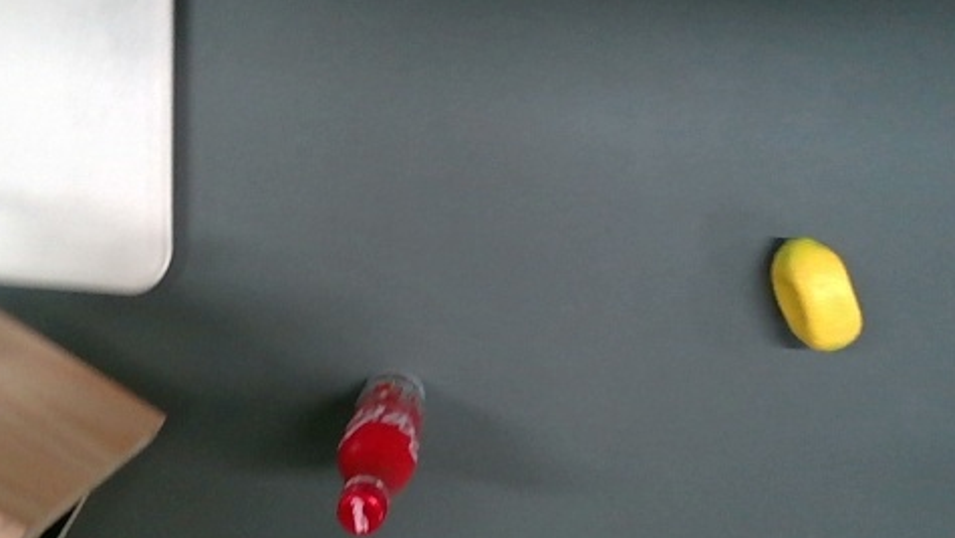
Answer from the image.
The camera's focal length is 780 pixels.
In 'from the camera, the yellow lemon is on the ___ of the red bottle at x=379, y=442', which option is correct, left or right?
Answer: right
After turning this image a quarter turn counterclockwise, is the red bottle at x=379, y=442 above or below the yellow lemon?
Answer: below
In top-left-origin pixel coordinates, would checking whether the y of the red bottle at x=379, y=442 is below the y of the yellow lemon numerically return true?
Answer: no
If a printer prints this photo starting from its top edge, which of the red bottle at x=379, y=442 or the yellow lemon gets printed first?
Answer: the yellow lemon
